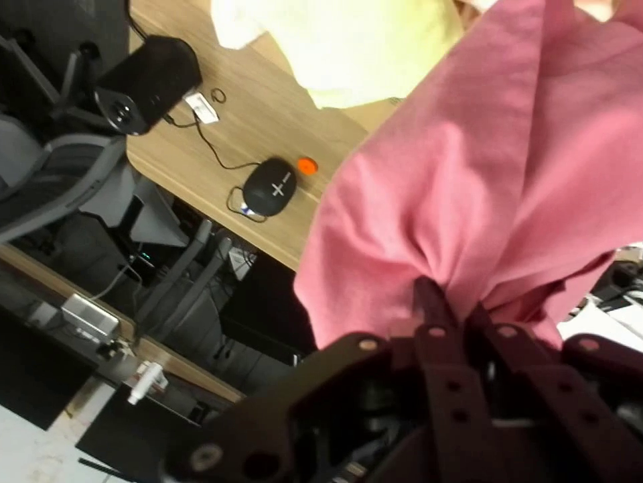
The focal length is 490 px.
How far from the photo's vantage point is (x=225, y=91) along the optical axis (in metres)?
0.968

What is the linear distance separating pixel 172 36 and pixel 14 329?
2573 mm

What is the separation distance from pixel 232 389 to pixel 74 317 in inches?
35.08

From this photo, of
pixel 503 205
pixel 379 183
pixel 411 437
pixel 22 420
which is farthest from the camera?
pixel 22 420

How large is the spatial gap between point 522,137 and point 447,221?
0.111ft

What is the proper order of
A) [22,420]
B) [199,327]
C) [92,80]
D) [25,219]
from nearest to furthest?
[25,219], [92,80], [22,420], [199,327]

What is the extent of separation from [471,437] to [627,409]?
0.056 meters

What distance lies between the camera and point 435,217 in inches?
6.15

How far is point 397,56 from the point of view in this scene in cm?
36.0

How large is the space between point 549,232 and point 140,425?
3.209m

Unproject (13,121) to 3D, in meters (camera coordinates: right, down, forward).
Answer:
(-1.252, -0.490, 2.098)

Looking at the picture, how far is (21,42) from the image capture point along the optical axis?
2523mm

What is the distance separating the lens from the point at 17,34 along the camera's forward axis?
2.517 m

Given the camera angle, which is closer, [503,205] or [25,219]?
[503,205]

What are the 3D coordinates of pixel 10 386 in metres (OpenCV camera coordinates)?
(-1.658, 0.777, 2.748)

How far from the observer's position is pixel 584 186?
14.8 cm

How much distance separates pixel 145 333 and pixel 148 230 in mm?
892

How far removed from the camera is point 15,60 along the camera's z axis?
265.4cm

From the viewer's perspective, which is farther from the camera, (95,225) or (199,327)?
(199,327)

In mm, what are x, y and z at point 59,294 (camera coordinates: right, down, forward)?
(-1361, 275, 2669)

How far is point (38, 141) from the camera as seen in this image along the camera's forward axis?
2.153 metres

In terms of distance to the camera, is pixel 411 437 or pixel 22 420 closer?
pixel 411 437

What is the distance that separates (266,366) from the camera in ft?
10.756
